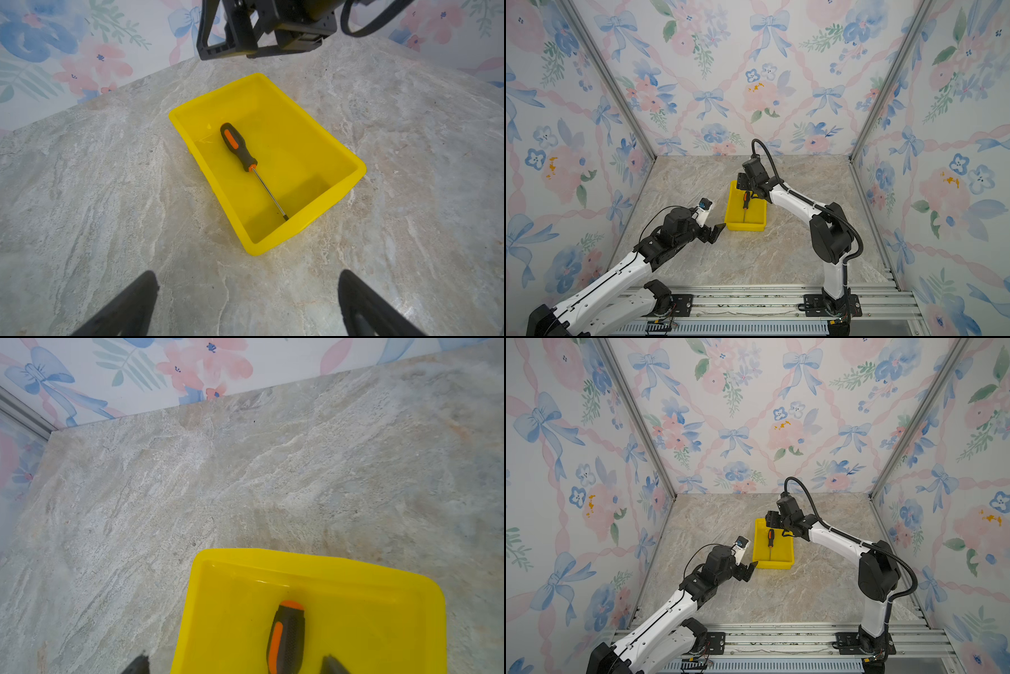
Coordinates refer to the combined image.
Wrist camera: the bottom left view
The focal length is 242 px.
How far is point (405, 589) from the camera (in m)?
0.154
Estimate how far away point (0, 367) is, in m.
0.419
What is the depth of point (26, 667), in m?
0.345
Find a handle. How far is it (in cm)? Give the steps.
Position in the image: (283, 652)
Endpoints: (268, 665), (300, 668)
Size in pixels = √((300 − 268)² + (668 − 665)²) = 32 px
Actual size ≈ 2.7 cm
Depth = focal length × actual size / size in pixels = 242 × 2.7 / 32 = 20.4 cm
